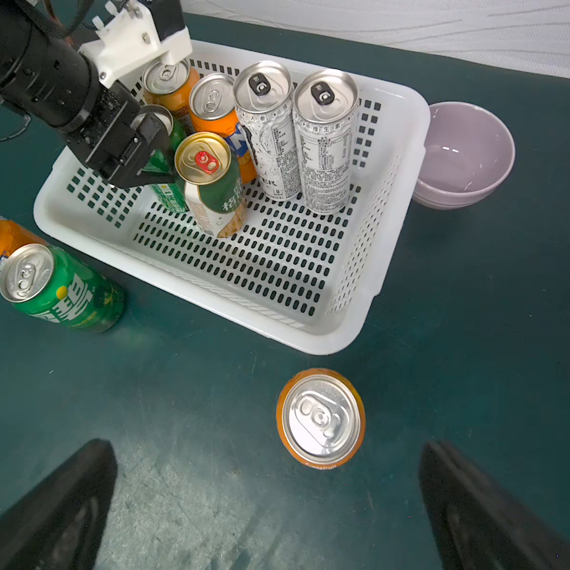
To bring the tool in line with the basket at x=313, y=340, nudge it right.
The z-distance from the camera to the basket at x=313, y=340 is 254mm.
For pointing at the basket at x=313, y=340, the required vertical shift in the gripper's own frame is down.
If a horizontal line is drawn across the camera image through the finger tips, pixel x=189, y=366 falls above it.
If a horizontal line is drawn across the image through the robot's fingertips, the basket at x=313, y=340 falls above it.
